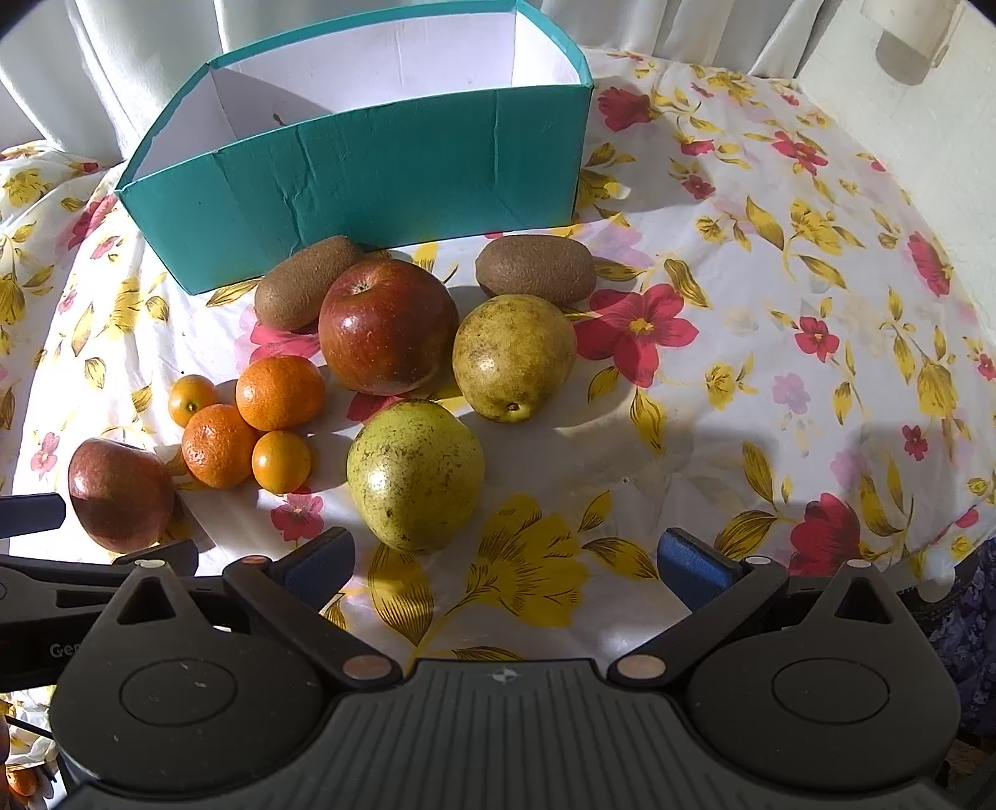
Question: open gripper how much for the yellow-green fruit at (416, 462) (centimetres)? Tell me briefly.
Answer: About 5.5 centimetres.

